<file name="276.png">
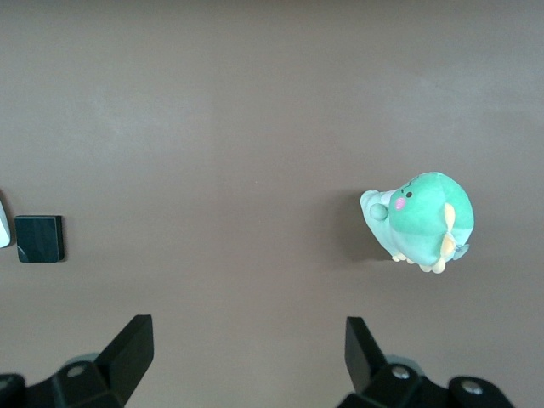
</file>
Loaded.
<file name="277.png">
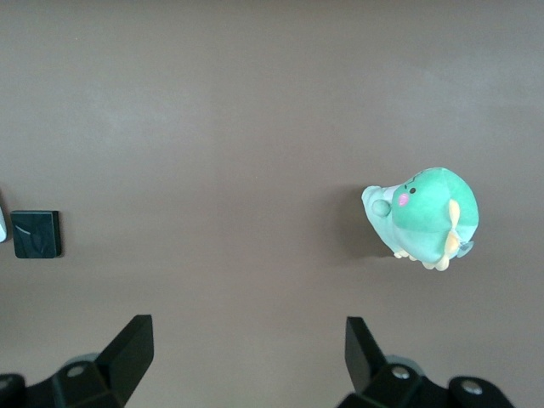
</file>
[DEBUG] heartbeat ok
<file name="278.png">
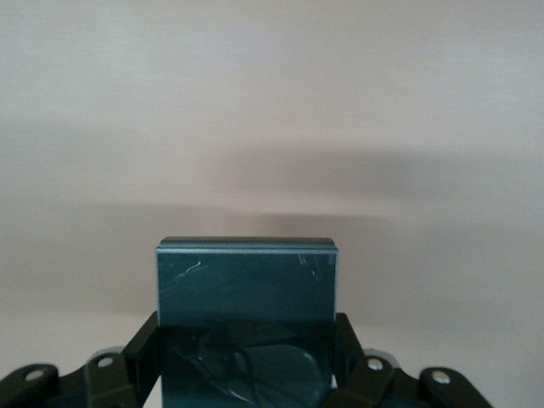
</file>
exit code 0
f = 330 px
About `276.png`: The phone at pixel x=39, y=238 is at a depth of 57.2 centimetres.
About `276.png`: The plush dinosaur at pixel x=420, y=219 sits 41.3 centimetres from the camera.
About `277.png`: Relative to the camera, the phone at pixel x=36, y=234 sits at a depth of 56.4 centimetres.
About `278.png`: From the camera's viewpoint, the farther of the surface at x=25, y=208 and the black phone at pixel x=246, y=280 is the surface at x=25, y=208.
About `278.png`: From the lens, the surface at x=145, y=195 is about 22.2 centimetres away.
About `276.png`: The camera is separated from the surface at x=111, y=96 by 55.7 centimetres.
